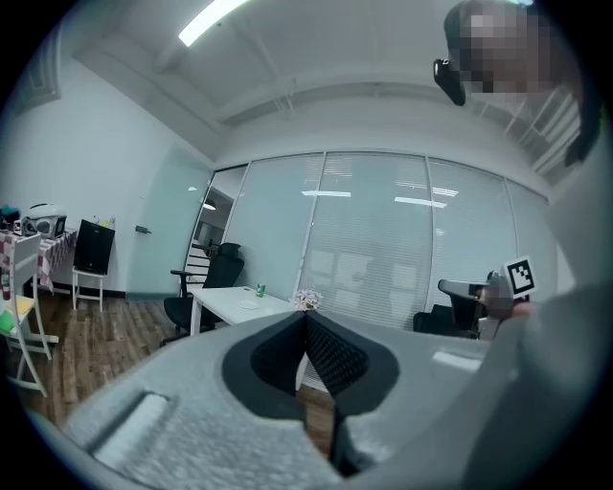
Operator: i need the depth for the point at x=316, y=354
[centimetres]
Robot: 9.1 centimetres, roughly.
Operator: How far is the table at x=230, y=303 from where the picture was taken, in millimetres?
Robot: The camera is 837 millimetres from the table at x=230, y=303.
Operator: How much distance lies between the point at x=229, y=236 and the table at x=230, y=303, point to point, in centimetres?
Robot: My estimate is 111.3 centimetres.
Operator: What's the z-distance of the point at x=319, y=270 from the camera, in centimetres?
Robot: Its depth is about 126.5 centimetres.
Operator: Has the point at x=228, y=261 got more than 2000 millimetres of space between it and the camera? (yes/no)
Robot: No
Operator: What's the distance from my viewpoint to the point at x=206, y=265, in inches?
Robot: Roughly 110.2 inches.
